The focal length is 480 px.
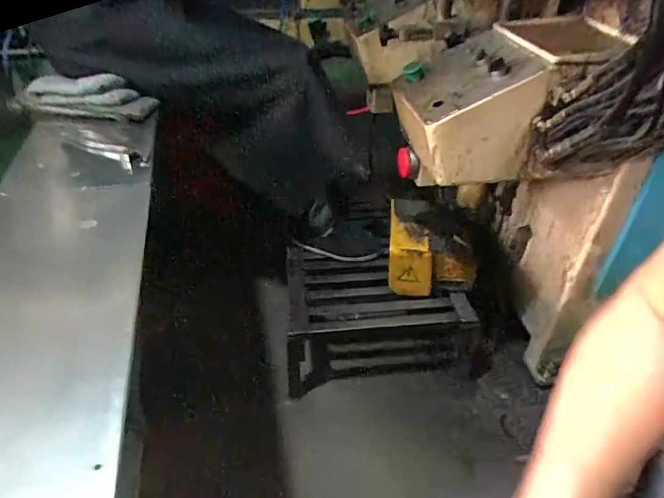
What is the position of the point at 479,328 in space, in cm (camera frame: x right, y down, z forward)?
(38.4, 20.8, 124.4)

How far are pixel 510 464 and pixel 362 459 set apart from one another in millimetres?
404

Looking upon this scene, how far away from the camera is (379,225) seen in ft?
4.63

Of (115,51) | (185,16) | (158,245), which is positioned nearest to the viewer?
(185,16)

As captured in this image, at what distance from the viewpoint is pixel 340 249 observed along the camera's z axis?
1399mm

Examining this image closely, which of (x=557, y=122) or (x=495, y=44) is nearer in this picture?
(x=557, y=122)

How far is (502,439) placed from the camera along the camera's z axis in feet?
4.31

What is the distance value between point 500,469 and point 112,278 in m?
1.13

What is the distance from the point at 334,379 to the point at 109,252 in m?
0.71

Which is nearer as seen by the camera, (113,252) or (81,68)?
(113,252)

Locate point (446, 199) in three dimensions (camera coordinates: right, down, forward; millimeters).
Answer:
(329, -143, 1374)

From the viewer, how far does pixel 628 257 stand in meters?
1.08

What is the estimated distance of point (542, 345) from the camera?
123.6 cm

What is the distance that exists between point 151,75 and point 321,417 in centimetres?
92.3

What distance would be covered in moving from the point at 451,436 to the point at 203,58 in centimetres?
113.0

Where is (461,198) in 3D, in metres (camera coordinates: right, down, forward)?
(0.376, -0.146, 1.382)

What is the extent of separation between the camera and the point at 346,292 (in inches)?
48.81

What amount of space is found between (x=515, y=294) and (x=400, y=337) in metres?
0.32

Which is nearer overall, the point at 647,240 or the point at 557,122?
the point at 557,122

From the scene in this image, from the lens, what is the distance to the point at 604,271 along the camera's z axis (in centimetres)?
108.6

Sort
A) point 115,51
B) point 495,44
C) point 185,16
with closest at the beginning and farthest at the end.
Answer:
point 185,16
point 115,51
point 495,44

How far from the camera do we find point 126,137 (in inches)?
36.78

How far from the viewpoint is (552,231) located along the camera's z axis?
3.927 ft
